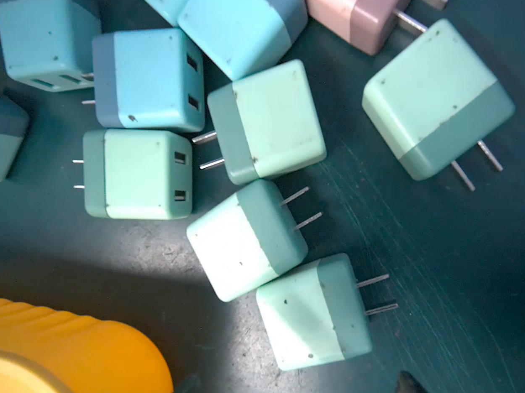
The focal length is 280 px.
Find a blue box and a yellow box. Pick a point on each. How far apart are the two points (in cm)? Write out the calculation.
Blue box: at (148, 64), depth ≈ 13.1 cm
Yellow box: at (75, 376), depth ≈ 11.1 cm
Offset in the image plane ≈ 12.7 cm
Depth offset = 13.1 − 11.1 = 2.0 cm
Total distance = √(offset in the image plane² + depth offset²) = √(12.7² + 2.0²) = 12.9 cm
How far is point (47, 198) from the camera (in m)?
0.17
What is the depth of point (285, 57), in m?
0.15
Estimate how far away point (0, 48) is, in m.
0.17
